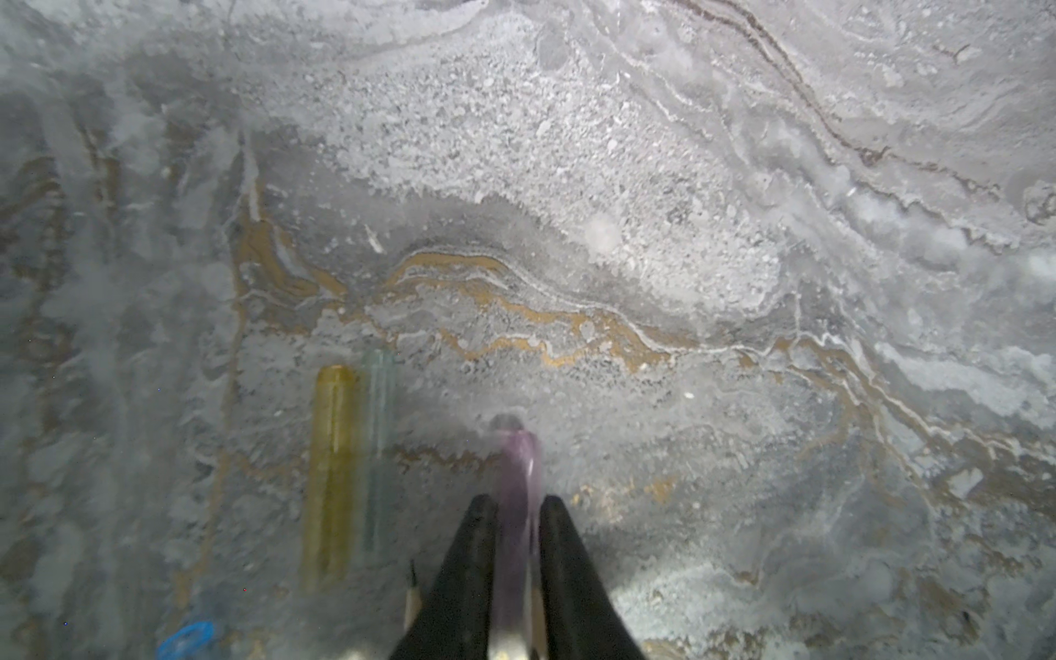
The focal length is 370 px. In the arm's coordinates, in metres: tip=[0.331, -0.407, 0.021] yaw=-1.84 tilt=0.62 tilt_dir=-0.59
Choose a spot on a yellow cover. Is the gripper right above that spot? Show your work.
Yellow cover: at (334, 457)
Going straight down, the gripper lands at: (519, 520)
Error right in the picture ≈ -0.046 m
Error up in the picture ≈ 0.016 m
Picture right, in the arm's axes = (cos(yaw), sin(yaw)) = (cos(-1.84), sin(-1.84)) = (-0.266, -0.964)
Picture up, in the arm's axes = (-sin(yaw), cos(yaw)) = (0.964, -0.266)
Move = error right * picture right + error up * picture up = -0.046 * (-0.266, -0.964) + 0.016 * (0.964, -0.266) = (0.028, 0.040) m
Target = tip + move = (0.331, -0.407) + (0.028, 0.040) = (0.359, -0.367) m
Length of the move = sqrt(0.028^2 + 0.040^2) = 0.049 m
Lined up (within 0.02 m)? 0.049 >= 0.02, so no
